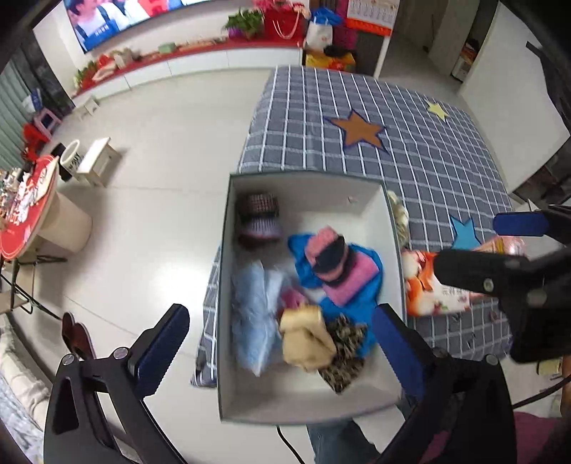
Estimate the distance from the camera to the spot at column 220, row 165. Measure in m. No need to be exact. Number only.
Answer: 1.05
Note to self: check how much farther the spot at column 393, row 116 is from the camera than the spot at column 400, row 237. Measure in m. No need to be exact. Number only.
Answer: 0.12
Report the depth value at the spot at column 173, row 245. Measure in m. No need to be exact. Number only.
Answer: 0.91
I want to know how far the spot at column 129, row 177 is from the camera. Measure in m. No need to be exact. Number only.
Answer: 1.05
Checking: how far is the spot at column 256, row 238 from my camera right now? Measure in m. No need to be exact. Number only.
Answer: 0.27
